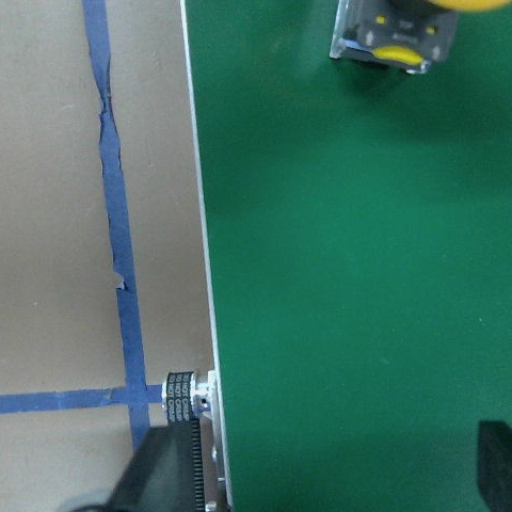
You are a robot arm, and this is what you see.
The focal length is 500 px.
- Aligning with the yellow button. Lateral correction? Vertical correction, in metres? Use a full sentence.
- The lateral and vertical move bringing the gripper in line with the yellow button is 0.02 m right and 0.12 m up.
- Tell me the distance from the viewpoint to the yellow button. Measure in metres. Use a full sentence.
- The distance from the camera to the yellow button is 0.14 m.
